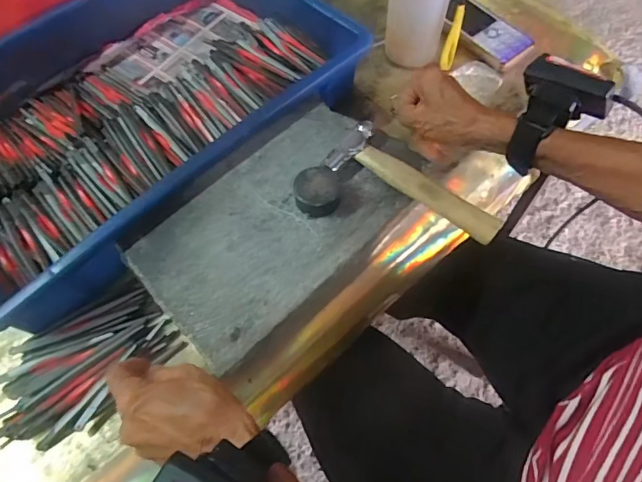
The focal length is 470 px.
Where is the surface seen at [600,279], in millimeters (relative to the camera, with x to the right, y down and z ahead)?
(264, 36, 446)

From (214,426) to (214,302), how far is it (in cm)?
9.3

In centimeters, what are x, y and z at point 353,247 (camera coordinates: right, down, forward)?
(2.6, 0.6, 37.7)

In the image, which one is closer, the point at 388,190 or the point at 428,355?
the point at 388,190

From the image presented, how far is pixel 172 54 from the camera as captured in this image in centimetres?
55.4

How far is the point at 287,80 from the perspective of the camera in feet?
1.57

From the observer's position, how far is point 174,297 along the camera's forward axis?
0.36 meters

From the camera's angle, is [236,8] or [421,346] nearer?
[236,8]

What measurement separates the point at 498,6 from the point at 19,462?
683 millimetres

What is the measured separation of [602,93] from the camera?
0.36 meters

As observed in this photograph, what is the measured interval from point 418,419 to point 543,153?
27.5cm

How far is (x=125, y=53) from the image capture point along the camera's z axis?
1.810ft

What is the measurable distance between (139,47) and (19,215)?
25.6 centimetres

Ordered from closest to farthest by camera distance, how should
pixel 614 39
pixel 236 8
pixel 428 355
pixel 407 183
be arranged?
pixel 407 183
pixel 236 8
pixel 428 355
pixel 614 39

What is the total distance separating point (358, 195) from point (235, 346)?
0.16 meters

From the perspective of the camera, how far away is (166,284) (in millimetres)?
365

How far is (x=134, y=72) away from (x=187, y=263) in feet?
0.96

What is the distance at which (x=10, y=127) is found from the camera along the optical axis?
484mm

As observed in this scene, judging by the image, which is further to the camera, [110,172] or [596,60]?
[596,60]

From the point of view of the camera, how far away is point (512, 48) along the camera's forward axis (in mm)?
530

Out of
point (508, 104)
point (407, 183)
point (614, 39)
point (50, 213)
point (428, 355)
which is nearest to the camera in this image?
point (407, 183)

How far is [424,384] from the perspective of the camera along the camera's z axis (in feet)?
1.53

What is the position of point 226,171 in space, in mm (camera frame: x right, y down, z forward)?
(-84, -62, 415)
